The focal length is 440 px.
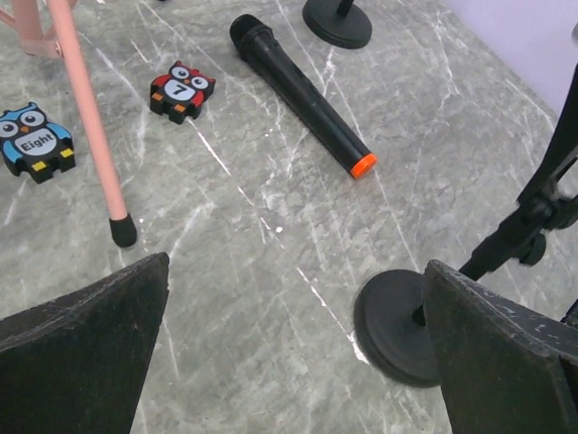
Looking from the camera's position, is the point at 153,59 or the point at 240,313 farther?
the point at 153,59

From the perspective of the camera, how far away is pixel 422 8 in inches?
30.30

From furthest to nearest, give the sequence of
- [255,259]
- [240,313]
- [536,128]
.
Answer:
[536,128] > [255,259] > [240,313]

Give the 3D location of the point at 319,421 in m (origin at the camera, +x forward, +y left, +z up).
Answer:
(0.351, -0.025, -0.165)

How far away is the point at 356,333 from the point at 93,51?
0.405 m

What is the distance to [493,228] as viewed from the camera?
53.0cm

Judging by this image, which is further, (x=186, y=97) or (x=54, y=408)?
(x=186, y=97)

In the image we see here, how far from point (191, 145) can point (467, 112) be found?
42.6cm

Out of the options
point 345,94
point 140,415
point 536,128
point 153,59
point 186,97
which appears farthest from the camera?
point 536,128

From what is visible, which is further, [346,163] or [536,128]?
[536,128]

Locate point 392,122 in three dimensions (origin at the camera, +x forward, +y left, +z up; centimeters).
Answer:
(57.5, -14.0, 12.6)

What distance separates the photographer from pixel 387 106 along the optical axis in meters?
0.590

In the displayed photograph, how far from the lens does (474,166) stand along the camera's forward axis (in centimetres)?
58.1

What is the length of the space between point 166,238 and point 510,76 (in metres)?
0.671

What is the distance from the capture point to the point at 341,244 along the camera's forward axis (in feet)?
1.466

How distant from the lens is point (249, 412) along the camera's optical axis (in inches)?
13.34

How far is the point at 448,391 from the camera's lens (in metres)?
0.119

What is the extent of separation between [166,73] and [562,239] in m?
0.541

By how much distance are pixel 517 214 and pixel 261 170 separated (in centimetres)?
26.1

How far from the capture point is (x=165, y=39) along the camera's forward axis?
52.5 centimetres

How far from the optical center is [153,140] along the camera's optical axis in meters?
0.444

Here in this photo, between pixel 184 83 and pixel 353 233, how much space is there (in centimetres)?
24.3

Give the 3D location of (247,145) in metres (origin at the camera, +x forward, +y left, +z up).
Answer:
(0.478, 0.044, 0.078)
